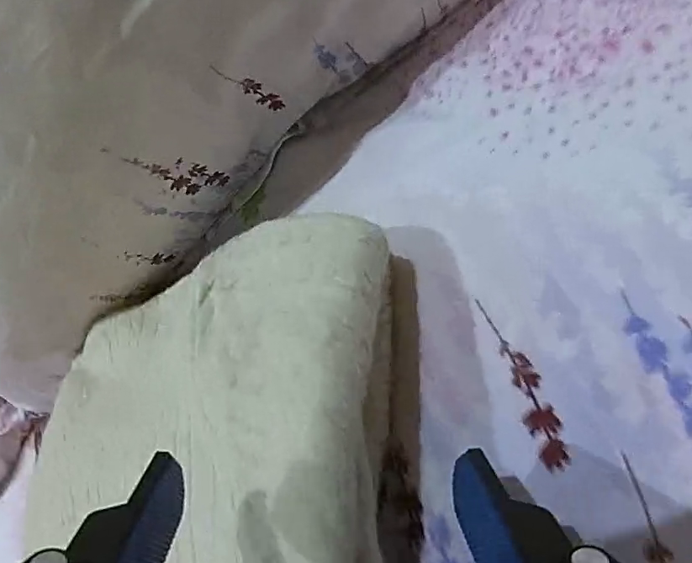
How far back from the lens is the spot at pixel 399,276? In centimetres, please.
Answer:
about 19.3 centimetres
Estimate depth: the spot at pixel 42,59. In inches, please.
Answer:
about 6.6 inches
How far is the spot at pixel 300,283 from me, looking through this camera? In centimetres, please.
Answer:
about 17.2 centimetres
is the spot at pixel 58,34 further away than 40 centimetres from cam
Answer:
no
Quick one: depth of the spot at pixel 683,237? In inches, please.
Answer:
about 4.9 inches
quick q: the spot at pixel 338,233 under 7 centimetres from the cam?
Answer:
no
